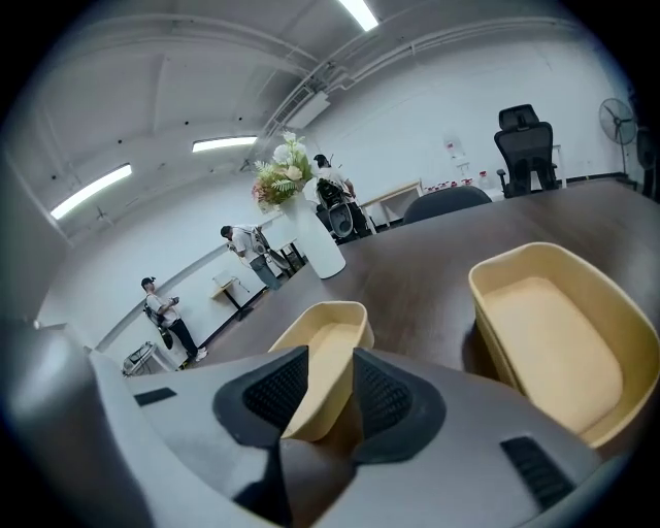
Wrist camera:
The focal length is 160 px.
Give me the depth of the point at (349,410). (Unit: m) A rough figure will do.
0.12 m.
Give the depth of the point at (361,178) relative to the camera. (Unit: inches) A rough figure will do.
112 in.
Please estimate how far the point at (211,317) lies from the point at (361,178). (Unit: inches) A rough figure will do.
157 in.
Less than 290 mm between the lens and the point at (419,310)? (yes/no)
Yes.
